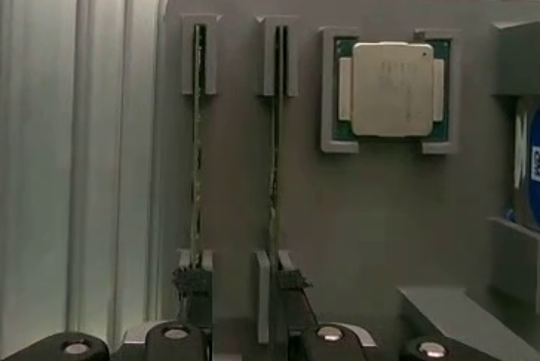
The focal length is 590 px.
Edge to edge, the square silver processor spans 3.9 centimeters.
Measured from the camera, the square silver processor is 26.8 centimeters away.
